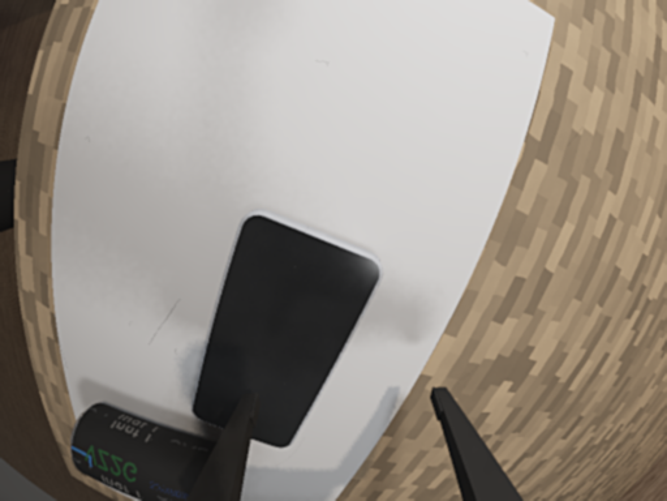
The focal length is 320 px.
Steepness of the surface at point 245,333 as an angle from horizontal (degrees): 0°
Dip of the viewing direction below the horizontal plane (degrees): 73°
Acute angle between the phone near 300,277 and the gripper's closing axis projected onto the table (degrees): 66°
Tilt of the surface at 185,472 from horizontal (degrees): 63°
